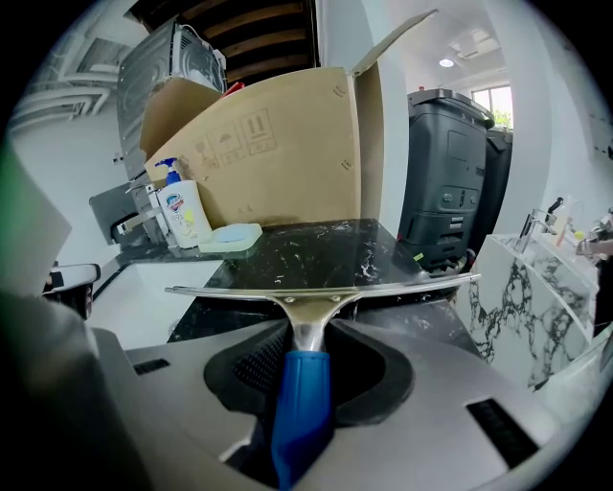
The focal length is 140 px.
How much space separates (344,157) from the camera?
237 mm

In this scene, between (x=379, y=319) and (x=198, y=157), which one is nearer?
(x=379, y=319)

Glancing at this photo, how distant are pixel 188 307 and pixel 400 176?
67.3 cm

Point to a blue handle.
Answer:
[299,404]

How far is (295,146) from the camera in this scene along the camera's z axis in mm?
223

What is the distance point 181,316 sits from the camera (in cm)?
13.4

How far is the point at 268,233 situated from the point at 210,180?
172 millimetres

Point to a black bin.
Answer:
(450, 192)

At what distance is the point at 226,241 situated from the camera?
26.0 centimetres

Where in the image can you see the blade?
[318, 292]

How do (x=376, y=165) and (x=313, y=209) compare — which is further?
(x=376, y=165)

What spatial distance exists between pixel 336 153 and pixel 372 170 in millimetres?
412

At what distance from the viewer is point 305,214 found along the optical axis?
0.318 meters

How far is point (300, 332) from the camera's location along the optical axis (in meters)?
0.099

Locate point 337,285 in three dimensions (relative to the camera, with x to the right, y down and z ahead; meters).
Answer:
(0.033, 0.044, 0.162)

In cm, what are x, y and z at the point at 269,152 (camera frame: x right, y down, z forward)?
(-6.9, -16.8, 22.9)

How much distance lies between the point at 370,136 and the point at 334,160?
0.445 metres

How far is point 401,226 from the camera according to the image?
2.368 ft

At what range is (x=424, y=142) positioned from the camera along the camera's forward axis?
19.08 inches

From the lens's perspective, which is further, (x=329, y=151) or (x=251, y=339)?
(x=329, y=151)
